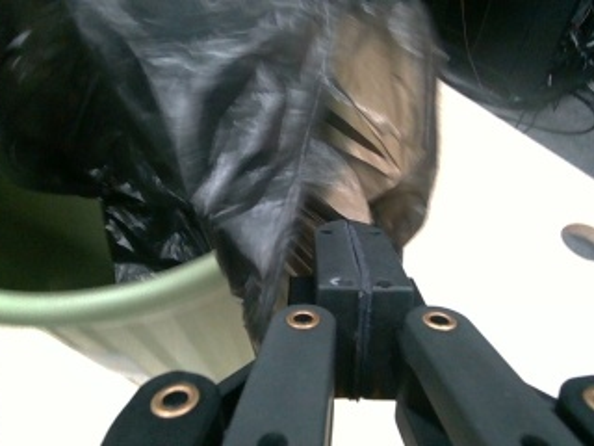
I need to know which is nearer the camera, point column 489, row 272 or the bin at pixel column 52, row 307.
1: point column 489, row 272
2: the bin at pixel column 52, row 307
2: the bin at pixel column 52, row 307
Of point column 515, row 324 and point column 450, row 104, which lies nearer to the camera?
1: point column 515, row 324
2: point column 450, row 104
1: point column 515, row 324
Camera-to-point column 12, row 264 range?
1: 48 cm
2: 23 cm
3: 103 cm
2: 23 cm
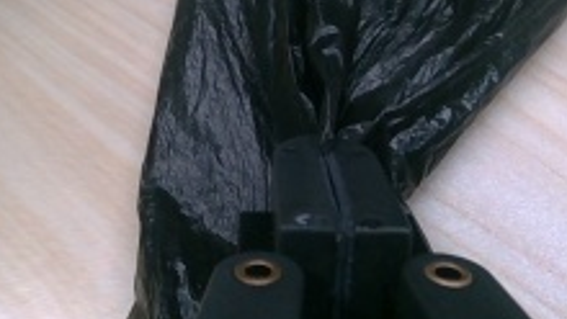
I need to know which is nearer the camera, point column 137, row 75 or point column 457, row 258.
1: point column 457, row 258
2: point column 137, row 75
1: point column 457, row 258
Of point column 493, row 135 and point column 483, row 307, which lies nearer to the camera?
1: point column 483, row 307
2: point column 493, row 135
1: point column 483, row 307
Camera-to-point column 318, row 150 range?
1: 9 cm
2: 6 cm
1: 9 cm
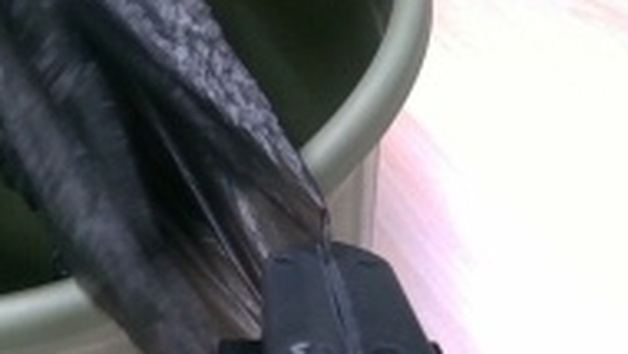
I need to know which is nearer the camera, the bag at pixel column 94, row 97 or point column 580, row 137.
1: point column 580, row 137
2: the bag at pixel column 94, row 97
2: the bag at pixel column 94, row 97
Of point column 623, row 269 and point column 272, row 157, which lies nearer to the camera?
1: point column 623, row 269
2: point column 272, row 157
2: point column 272, row 157
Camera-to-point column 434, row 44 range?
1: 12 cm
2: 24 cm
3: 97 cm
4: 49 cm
4: 49 cm
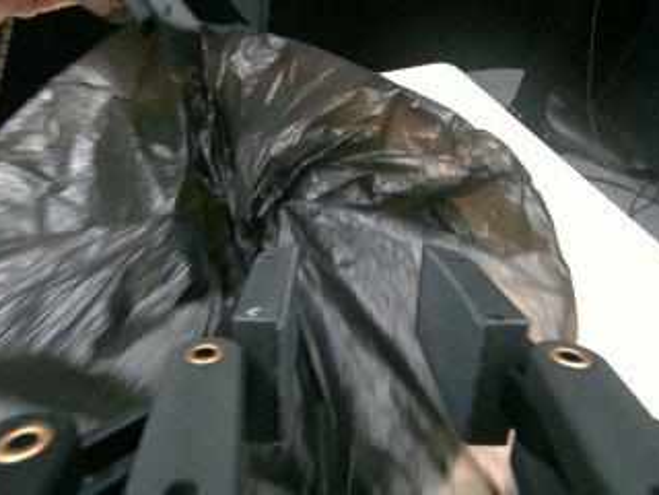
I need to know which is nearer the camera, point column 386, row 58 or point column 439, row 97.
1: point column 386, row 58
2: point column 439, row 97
2: point column 439, row 97
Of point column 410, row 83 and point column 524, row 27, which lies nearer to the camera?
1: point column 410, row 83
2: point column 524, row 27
1: point column 410, row 83
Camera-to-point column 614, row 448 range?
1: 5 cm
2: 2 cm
1: 5 cm
